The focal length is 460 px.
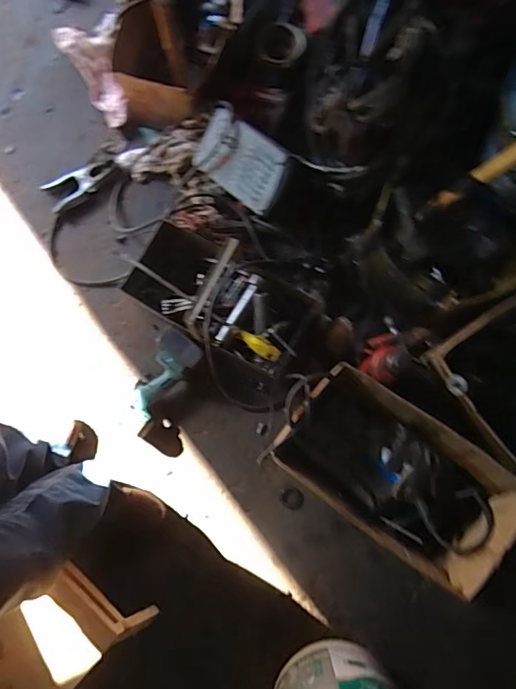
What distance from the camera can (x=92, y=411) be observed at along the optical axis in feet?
3.491

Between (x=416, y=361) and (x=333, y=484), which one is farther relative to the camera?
(x=416, y=361)

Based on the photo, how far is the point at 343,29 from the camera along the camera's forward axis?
0.886 meters

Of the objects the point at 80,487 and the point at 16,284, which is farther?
the point at 16,284

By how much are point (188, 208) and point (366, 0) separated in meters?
0.544

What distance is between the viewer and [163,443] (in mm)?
1057

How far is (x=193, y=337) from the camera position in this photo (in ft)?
3.346

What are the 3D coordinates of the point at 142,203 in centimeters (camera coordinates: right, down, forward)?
(-29.2, -35.5, 117.1)

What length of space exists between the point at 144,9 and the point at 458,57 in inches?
30.49

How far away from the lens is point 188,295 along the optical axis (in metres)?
1.021

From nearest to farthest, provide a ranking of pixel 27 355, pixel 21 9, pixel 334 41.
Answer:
pixel 334 41, pixel 27 355, pixel 21 9

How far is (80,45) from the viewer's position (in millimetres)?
1258

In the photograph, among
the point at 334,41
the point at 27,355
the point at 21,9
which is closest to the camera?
the point at 334,41

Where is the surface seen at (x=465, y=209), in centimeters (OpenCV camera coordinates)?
(42.4, -27.6, 95.1)

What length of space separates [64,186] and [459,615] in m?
1.335

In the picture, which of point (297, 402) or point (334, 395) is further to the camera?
point (334, 395)

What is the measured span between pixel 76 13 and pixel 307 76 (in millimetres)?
756

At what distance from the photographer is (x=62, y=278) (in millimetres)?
1156

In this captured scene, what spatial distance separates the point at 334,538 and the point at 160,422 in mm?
456

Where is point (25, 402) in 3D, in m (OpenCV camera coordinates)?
(-0.538, 0.135, 1.073)

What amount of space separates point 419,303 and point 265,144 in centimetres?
48.1

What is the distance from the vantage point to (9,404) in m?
1.070

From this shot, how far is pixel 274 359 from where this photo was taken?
972 mm
